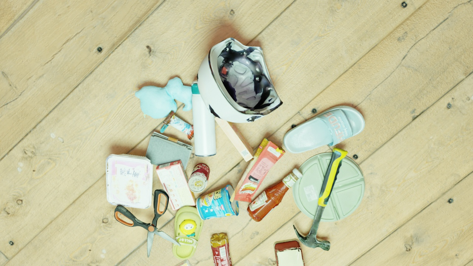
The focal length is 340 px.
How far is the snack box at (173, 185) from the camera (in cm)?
104.2
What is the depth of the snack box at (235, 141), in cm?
100.1
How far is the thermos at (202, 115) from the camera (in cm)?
100.1
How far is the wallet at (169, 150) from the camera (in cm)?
103.7
